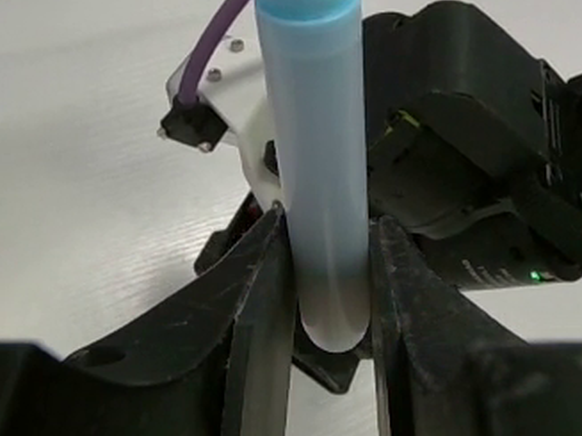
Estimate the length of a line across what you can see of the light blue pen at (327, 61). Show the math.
Physical size: about 1.4 cm
Edges: (264, 63), (362, 60)
Apparent size = sqrt((362 - 264)^2 + (63 - 60)^2) = 98 px
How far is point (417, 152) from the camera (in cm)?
20.3
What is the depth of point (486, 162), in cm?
20.5
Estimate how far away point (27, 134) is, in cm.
41.6
